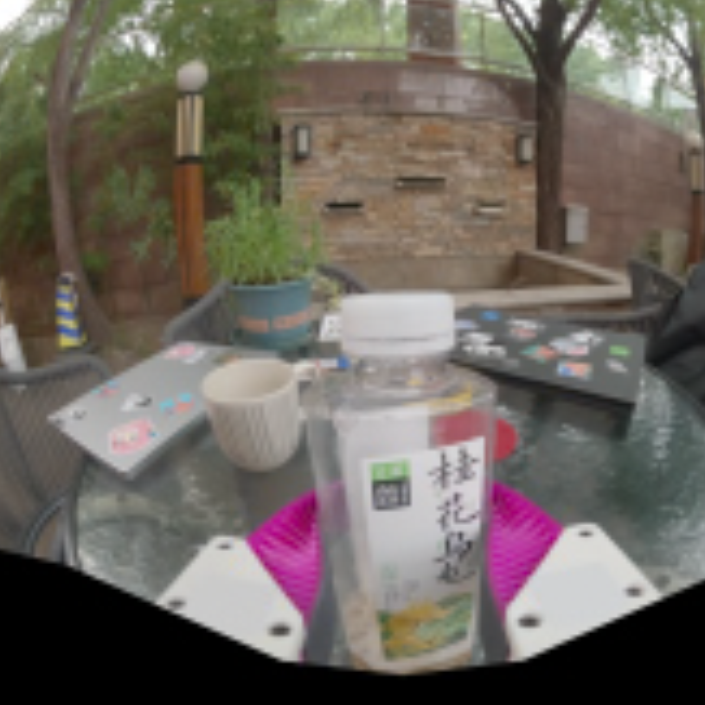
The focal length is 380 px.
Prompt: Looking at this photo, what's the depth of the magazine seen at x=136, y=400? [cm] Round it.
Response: About 43 cm

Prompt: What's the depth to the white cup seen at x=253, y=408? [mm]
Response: About 300 mm

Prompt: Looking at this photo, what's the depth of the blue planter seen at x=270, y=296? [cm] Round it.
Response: About 57 cm

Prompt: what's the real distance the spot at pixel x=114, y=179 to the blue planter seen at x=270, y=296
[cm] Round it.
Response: About 233 cm

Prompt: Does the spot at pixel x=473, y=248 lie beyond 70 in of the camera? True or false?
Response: True

